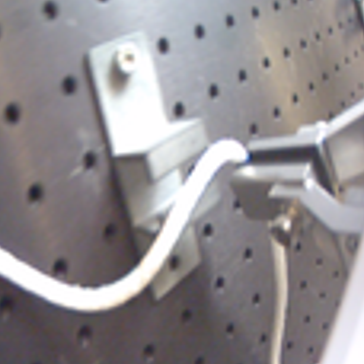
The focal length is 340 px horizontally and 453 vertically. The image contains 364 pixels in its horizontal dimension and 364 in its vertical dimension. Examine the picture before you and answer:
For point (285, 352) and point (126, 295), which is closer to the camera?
point (126, 295)

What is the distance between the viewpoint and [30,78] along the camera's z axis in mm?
116

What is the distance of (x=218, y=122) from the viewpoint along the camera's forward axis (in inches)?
6.92

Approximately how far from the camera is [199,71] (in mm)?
167

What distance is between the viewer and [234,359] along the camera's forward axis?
189 mm

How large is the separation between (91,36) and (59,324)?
0.294ft

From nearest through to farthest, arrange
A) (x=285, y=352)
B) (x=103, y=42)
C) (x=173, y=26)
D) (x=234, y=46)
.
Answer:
(x=103, y=42) < (x=173, y=26) < (x=234, y=46) < (x=285, y=352)

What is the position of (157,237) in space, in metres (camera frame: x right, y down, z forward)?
(-0.009, 0.015, 0.121)

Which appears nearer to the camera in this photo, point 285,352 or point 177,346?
point 177,346

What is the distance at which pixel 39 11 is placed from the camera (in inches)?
4.61

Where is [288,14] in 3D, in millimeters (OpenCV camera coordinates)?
(76, -89, 218)

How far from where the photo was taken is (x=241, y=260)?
18.9cm

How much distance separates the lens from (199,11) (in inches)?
6.55

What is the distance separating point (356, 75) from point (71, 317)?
0.294m

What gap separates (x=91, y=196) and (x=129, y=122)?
0.092 feet

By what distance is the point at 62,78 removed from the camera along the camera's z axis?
12.4 cm

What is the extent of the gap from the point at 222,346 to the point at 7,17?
0.538ft
